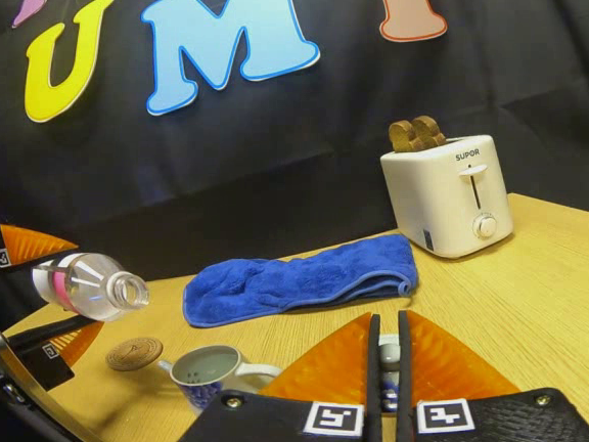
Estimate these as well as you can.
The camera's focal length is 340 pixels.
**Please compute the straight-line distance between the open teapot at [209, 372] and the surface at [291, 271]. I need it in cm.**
27.1cm.

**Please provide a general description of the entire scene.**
A light wooden table stands in front of a dark backdrop decorated with large, colorful letters. On the table are a white toaster with bread in it, a folded blue towel, a round woven coaster, and a blue-and-white vessel with a handle. Orange gripper fingers appear in the foreground, and a second gripper at the left edge holds a clear bottle tilted on its side.

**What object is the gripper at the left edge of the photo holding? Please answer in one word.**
Bottle

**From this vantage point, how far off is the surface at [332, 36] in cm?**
56.2cm.

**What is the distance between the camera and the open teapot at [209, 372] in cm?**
21.9cm.

